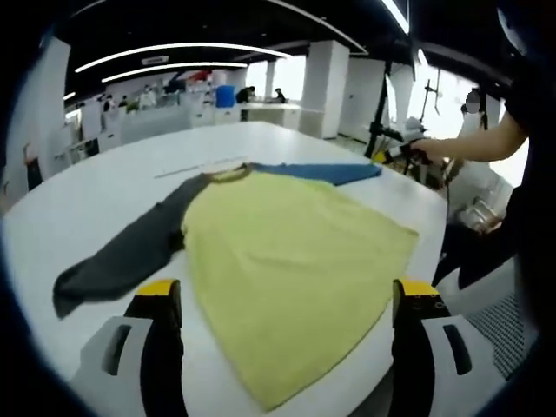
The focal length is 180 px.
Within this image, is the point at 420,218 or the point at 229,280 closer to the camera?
the point at 229,280

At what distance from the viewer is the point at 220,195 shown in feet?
1.112

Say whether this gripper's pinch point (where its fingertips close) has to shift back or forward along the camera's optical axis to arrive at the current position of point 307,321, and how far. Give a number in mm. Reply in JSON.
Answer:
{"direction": "forward", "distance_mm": 51}

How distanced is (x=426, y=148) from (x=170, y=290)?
0.560 metres

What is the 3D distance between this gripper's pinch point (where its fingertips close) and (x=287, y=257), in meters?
0.118

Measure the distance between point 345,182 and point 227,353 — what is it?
43.1cm

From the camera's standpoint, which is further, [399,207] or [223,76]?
[223,76]

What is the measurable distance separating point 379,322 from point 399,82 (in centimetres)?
465.1

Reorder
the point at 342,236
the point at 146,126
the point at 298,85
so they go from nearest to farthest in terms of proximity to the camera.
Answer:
the point at 342,236, the point at 146,126, the point at 298,85

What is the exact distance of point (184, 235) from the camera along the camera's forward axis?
247mm

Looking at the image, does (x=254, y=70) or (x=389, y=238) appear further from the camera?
(x=254, y=70)

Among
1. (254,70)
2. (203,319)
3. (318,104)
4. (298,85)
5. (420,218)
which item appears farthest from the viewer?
(254,70)

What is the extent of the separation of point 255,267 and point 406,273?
225mm

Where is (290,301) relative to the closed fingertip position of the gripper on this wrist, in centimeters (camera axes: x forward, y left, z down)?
(6.8, -0.8, 6.1)

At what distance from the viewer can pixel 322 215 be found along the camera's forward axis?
0.324 m

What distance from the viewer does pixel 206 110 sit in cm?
196.7

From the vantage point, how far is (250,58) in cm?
484.1

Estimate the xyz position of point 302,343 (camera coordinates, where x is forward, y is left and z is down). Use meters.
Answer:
(0.151, -0.018, 0.142)

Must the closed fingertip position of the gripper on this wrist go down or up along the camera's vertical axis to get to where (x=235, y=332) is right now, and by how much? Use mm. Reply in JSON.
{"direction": "down", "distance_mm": 78}

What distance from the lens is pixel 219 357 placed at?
0.129 m

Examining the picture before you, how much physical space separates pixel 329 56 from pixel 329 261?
4.410 metres

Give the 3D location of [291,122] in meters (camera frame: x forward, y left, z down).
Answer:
(2.917, -0.099, -1.400)

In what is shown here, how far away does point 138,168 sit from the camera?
1.394 ft

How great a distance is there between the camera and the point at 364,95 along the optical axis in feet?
12.122

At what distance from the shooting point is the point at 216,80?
4.626 metres

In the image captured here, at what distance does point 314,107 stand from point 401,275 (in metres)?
4.335

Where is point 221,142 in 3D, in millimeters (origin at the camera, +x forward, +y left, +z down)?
(661, 252, -248)
